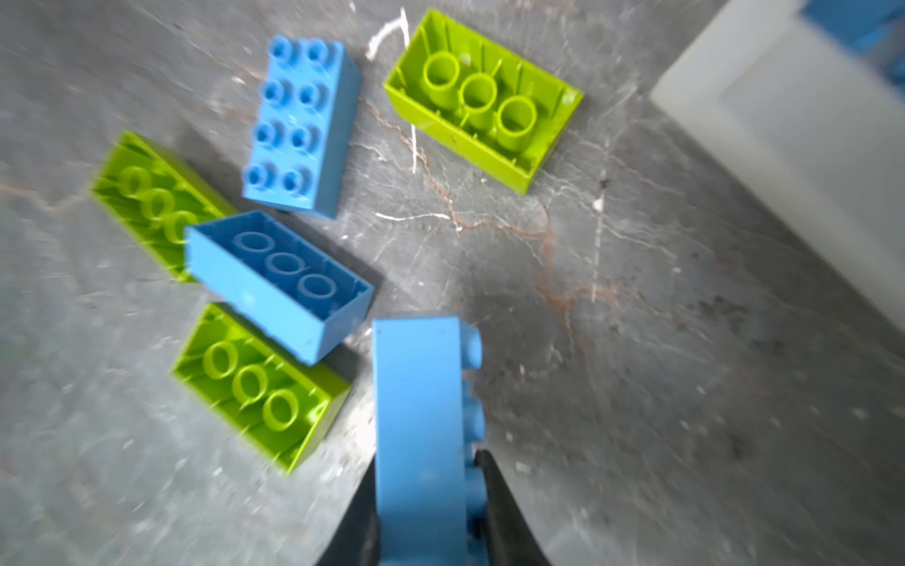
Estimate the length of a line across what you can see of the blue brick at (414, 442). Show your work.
Real size ≈ 2.4 cm
Opposite edges: (376, 445), (483, 439)
Size in pixels = √((483 - 376)² + (445 - 439)²) = 107 px
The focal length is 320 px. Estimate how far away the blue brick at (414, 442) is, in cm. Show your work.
Distance = focal length · real size / size in pixels = 320 · 2.4 / 107 = 7.2 cm
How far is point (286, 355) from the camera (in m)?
0.123
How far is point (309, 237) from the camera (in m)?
0.145
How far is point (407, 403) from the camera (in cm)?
6.8
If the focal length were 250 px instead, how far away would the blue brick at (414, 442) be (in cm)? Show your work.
Distance = focal length · real size / size in pixels = 250 · 2.4 / 107 = 5.6 cm
